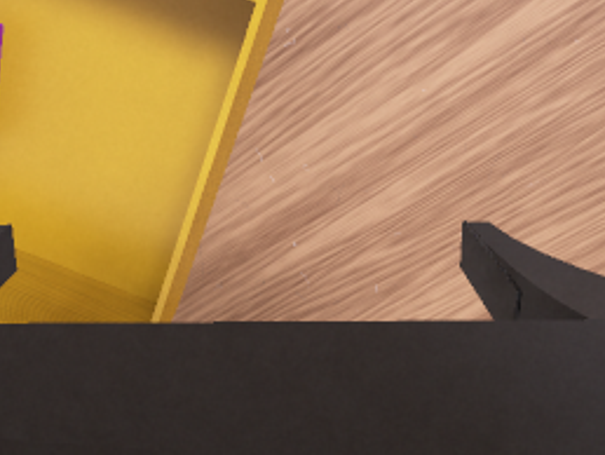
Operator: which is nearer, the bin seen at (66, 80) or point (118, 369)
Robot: Point (118, 369).
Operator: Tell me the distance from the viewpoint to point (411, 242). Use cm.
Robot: Roughly 28.7 cm.
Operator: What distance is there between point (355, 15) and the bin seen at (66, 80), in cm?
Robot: Roughly 12.5 cm.
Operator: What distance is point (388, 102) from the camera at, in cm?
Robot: Roughly 26.1 cm.
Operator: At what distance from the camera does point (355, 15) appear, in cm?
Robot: Roughly 24.7 cm.
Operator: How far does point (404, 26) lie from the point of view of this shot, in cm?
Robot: Roughly 24.7 cm.
